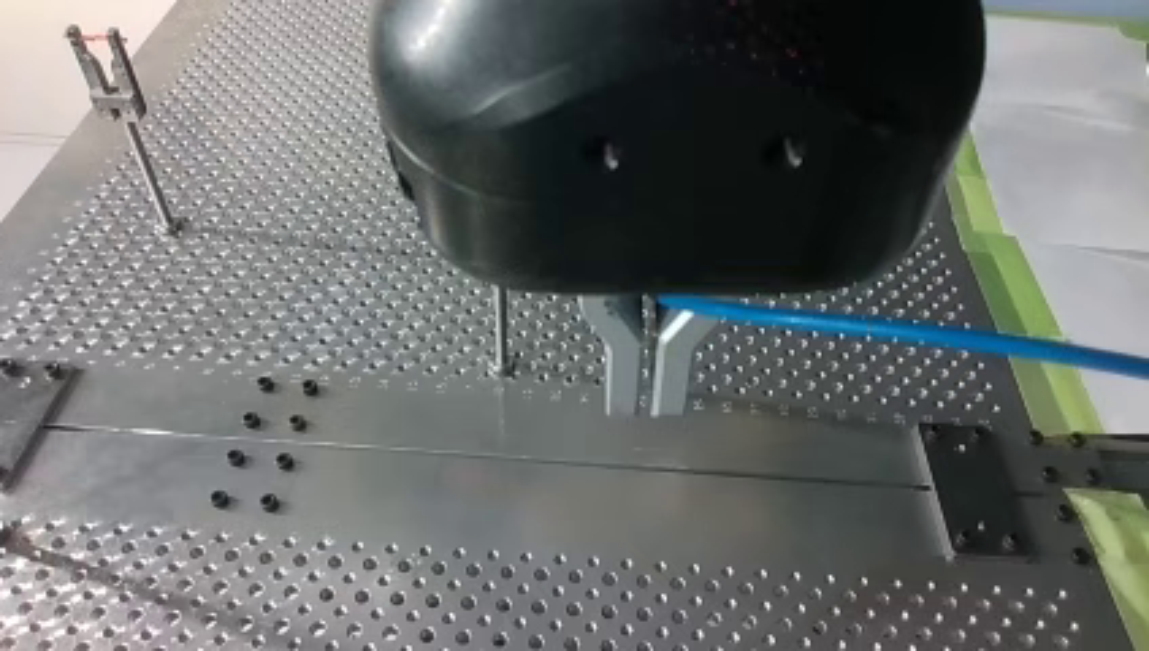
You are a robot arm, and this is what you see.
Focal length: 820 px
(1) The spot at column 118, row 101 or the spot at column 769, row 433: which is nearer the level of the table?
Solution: It's the spot at column 769, row 433.
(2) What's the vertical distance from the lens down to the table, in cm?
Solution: The camera is at 44.9 cm.
